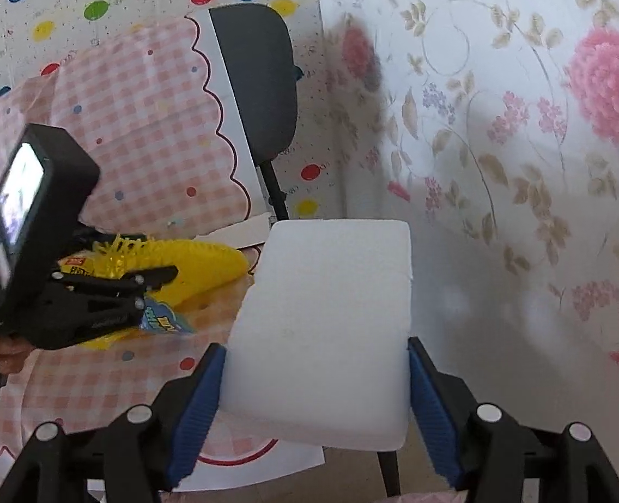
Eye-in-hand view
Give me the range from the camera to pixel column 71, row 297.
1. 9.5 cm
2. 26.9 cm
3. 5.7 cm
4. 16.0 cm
4
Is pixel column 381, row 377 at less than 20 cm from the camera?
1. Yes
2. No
1
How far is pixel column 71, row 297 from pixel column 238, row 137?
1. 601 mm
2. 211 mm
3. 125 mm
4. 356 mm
4
